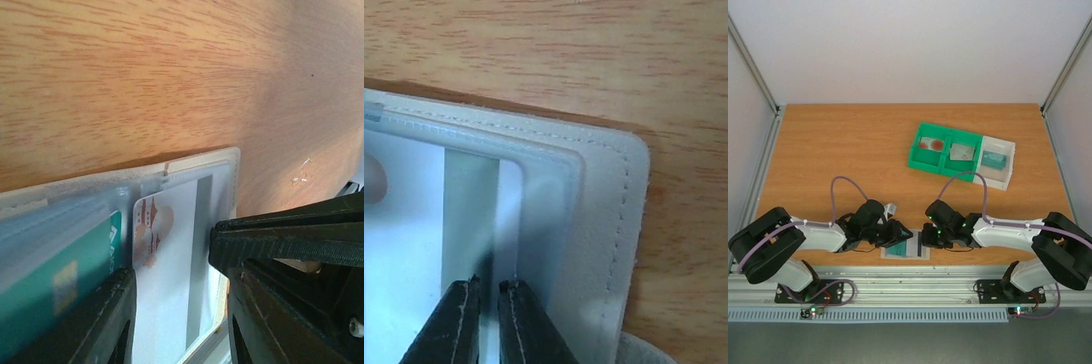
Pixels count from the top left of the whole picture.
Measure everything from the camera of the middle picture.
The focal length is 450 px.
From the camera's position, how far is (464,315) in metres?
0.078

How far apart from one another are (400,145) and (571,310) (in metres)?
0.050

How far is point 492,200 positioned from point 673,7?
1.91 inches

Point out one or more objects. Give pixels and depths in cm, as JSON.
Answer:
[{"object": "white red-marked card", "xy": [394, 252], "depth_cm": 10.6}]

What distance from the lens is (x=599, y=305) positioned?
9.0 cm

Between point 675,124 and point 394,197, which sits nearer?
point 675,124

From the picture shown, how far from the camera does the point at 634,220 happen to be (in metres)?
0.083

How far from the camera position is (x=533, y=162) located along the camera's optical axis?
8.6cm

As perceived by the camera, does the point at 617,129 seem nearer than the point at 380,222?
Yes

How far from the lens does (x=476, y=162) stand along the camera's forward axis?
91mm

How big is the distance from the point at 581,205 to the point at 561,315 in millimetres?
24

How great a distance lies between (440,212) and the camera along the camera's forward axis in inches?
3.83

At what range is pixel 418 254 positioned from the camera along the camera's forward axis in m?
0.103

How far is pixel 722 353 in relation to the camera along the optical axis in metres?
0.087

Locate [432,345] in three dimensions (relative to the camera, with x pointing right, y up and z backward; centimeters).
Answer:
(-1.7, -2.4, -6.6)

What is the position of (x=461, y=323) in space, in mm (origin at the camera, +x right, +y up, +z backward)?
(-14, -24, -75)

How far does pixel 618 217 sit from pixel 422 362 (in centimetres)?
4.2
